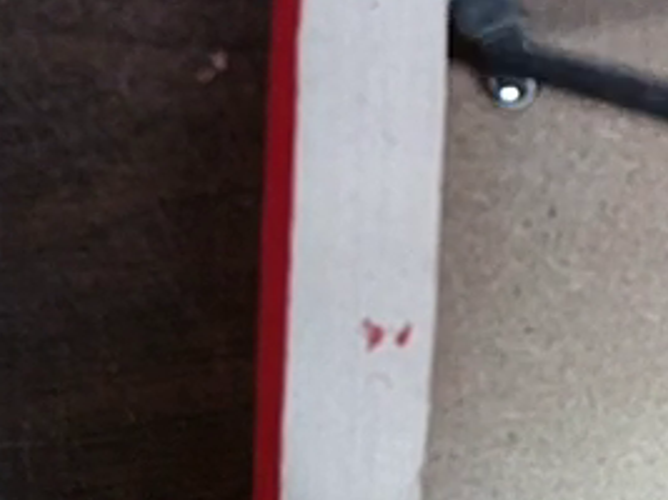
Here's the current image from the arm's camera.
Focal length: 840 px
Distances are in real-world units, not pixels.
Input: how far is it point (429, 471) to point (248, 488)
Output: Looks like 2.3 centimetres.
Input: Could you estimate how far point (429, 471) is from the camera?
Output: The camera is 9.6 centimetres from point (429, 471).
Input: distance camera point (143, 178)
Output: I'd say 9.7 centimetres.
Input: Looking at this photo, what's the depth of point (248, 488)?
Output: The depth is 10.2 centimetres.
Input: Is distance camera to point (108, 73) smaller than 6 centimetres? (yes/no)
Output: no
Input: what depth is point (11, 298) at
Output: The camera is 9.5 centimetres from point (11, 298).
Input: What distance is point (88, 166) from the camera at?
Output: 9.6 centimetres or so.
